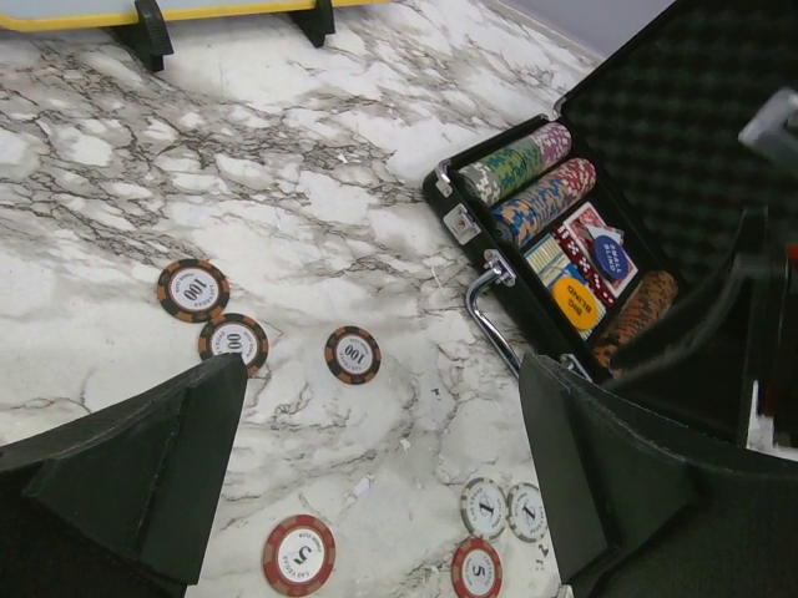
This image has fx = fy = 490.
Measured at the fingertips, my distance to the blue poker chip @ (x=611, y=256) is 393 millimeters.
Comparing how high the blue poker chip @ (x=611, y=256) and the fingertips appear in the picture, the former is higher.
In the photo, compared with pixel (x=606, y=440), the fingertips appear higher.
